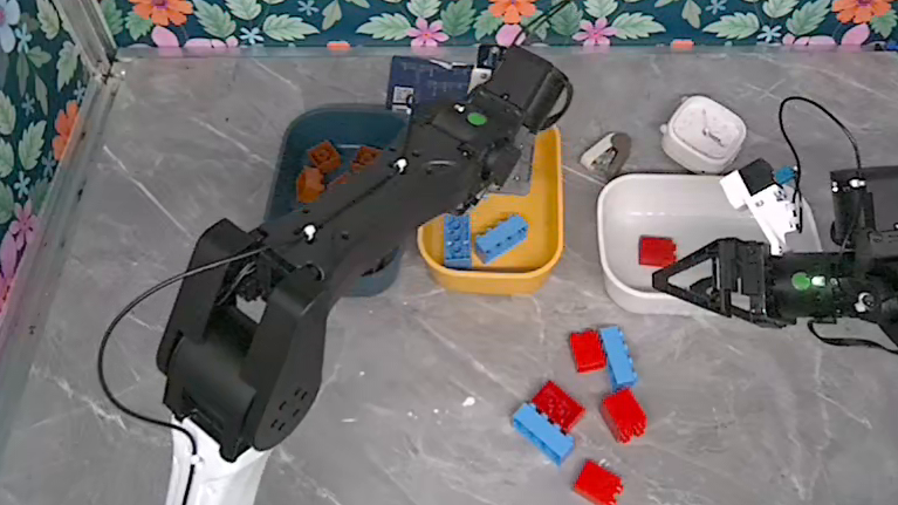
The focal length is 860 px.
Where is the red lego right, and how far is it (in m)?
(618, 409), 0.881 m
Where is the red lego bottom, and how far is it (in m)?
(594, 482), 0.853 m
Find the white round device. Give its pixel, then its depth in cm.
(703, 135), 108.8 cm
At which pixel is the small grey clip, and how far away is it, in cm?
(607, 155), 108.7 cm
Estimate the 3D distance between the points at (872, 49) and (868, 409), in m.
0.570
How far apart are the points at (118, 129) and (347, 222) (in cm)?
70.4
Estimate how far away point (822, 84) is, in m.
1.194
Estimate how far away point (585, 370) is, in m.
0.919
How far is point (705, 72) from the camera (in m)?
1.209
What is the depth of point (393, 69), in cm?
117.7
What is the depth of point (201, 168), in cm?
110.2
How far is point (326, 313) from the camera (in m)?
0.525
